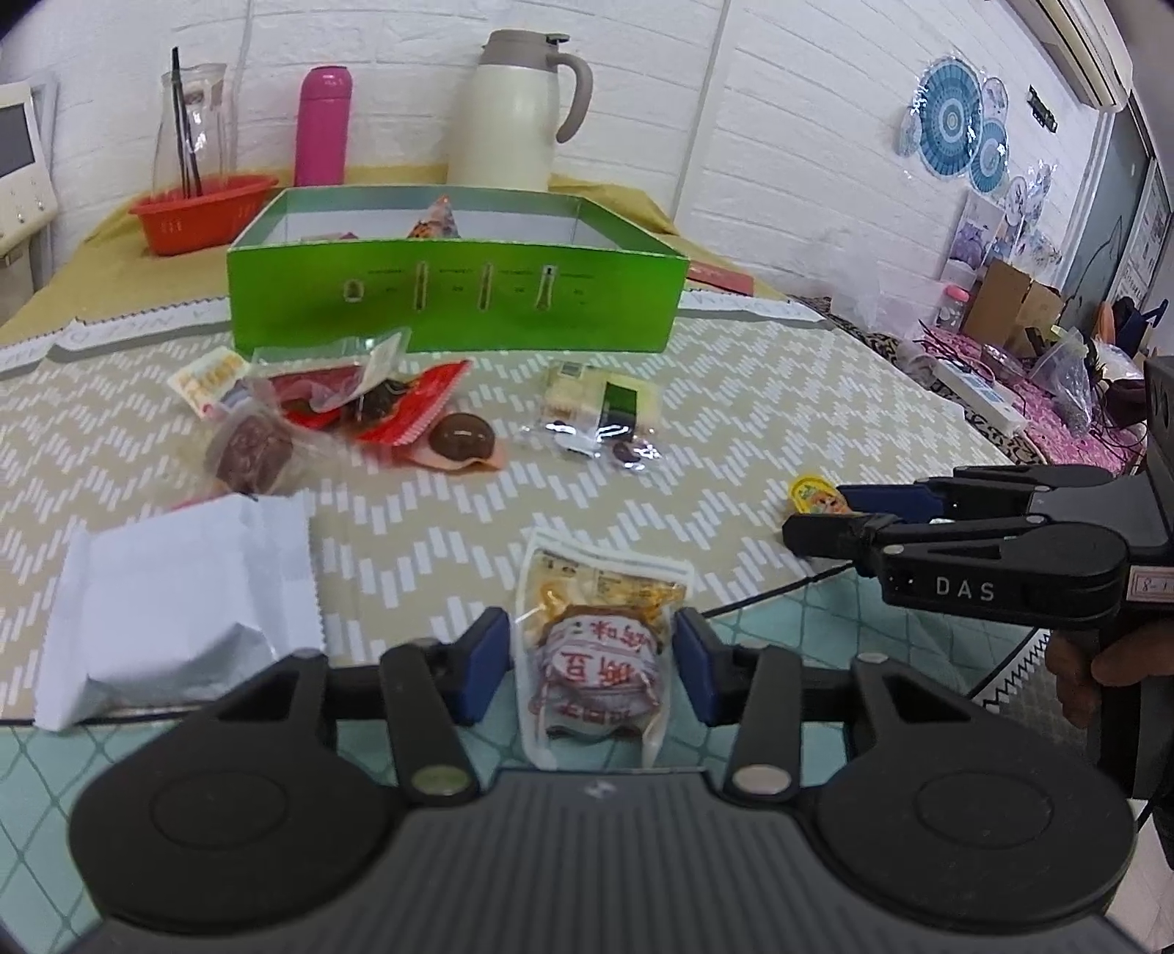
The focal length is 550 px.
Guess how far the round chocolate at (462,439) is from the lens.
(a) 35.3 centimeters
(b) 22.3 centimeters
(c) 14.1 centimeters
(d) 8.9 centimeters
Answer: b
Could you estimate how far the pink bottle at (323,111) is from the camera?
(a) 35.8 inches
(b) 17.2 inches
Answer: b
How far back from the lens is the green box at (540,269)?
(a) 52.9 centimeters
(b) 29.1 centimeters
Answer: b
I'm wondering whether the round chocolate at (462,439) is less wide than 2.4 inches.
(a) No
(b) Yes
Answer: b
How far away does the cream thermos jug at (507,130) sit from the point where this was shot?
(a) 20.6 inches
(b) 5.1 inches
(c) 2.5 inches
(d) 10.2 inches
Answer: a
